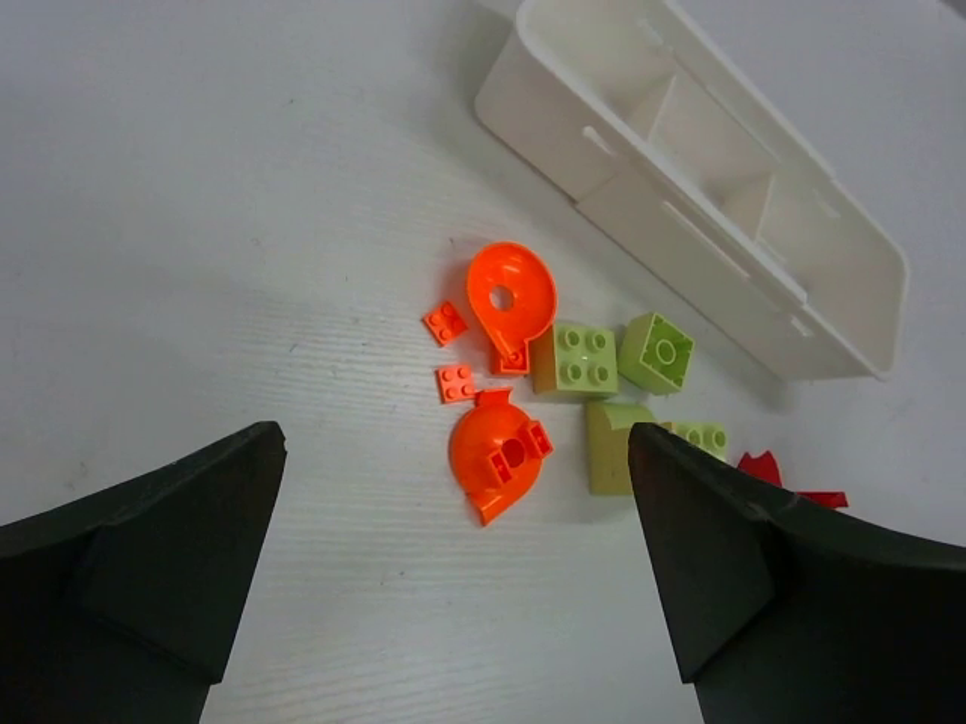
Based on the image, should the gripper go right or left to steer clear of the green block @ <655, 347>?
left
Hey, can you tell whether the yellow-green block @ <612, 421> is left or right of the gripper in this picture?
right
